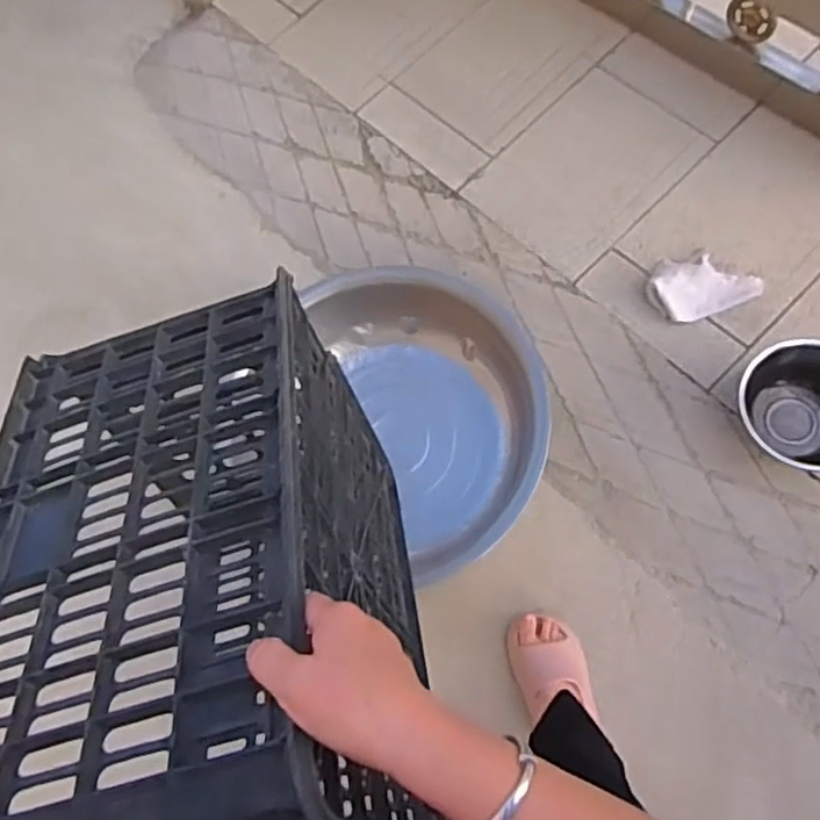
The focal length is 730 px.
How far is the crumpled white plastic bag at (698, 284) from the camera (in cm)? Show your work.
Opposite edges: (660, 311), (759, 277)
Real span ~ 18.9 cm
Span in the image = sqrt((759 - 660)**2 + (311 - 277)**2) = 105 px
Distance = focal length * real span / span in the image = 730 * 18.9 / 105 = 131.4 cm
